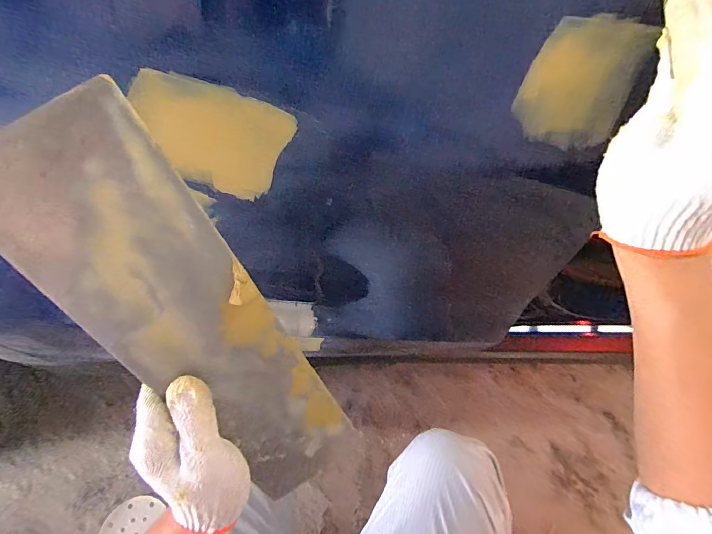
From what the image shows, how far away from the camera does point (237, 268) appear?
0.242 m

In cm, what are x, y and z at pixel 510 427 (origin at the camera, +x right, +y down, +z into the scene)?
(38.7, 41.2, 105.6)

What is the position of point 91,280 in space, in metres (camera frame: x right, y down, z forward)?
(-0.151, 0.008, 0.214)

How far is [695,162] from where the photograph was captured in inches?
9.23

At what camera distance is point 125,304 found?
22.8cm

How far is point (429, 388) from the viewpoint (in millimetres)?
1079

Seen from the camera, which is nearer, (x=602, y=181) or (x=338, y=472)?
(x=602, y=181)

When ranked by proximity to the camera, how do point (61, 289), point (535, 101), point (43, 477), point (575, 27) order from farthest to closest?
1. point (43, 477)
2. point (535, 101)
3. point (575, 27)
4. point (61, 289)

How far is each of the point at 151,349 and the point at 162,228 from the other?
82 millimetres

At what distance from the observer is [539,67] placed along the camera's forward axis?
0.281 m

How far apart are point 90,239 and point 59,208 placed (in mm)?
22

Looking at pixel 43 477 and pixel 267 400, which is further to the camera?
pixel 43 477

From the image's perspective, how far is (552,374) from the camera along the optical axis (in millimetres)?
1072

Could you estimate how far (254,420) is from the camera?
0.307 meters

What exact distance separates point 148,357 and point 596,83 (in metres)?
0.360

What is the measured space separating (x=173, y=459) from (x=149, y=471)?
0.058 feet

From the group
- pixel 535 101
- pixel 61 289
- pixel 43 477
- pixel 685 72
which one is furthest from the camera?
pixel 43 477

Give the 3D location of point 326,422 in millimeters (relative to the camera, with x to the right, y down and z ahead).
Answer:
(-27, 133, 338)

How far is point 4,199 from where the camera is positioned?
0.180m

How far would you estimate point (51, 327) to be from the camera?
22.57 inches

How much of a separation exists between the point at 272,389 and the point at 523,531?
3.137 feet

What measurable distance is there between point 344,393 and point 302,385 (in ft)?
2.440

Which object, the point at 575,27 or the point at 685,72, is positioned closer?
the point at 685,72
